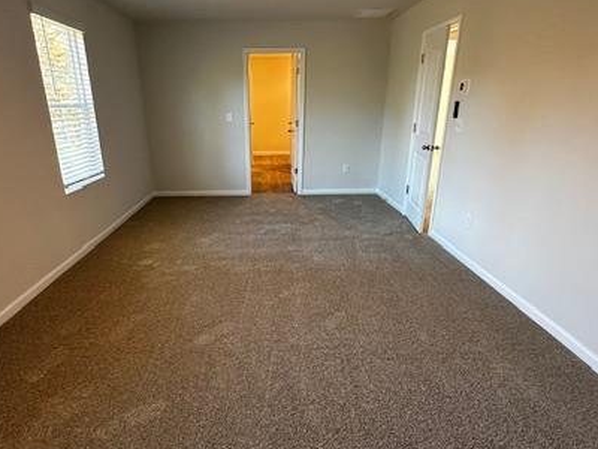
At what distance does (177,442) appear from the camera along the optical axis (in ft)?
5.29

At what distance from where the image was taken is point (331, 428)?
1.74 metres

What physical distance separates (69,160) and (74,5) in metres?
1.45

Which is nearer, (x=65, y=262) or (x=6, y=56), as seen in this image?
(x=6, y=56)

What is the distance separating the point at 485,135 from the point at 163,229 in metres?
3.32

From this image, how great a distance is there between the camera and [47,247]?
2993 millimetres

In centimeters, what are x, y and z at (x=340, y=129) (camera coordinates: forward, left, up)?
(593, -56, 137)

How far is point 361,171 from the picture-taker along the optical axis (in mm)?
6172

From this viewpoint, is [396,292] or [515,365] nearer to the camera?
[515,365]

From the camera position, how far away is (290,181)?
688 cm

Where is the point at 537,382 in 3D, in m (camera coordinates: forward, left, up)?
(2.13, -1.23, -0.83)

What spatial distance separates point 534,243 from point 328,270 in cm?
150

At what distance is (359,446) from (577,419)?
3.46 ft

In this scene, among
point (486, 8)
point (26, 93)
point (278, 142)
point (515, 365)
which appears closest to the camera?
point (515, 365)

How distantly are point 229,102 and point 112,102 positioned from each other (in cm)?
168

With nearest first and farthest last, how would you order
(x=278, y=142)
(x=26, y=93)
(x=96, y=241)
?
(x=26, y=93) < (x=96, y=241) < (x=278, y=142)

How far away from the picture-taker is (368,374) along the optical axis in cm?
211

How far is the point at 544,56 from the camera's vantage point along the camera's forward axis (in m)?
2.67

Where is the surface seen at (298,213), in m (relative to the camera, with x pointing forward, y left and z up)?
(5.15, 0.04, 0.13)

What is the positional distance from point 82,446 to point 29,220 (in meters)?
1.90

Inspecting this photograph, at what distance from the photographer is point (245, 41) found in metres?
5.42

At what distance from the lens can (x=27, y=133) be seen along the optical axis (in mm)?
2787
